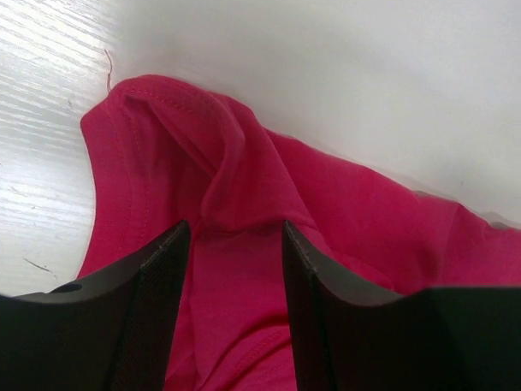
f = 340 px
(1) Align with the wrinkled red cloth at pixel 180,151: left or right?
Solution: Left.
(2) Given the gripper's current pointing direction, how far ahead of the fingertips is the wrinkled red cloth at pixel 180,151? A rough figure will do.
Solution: 4cm.
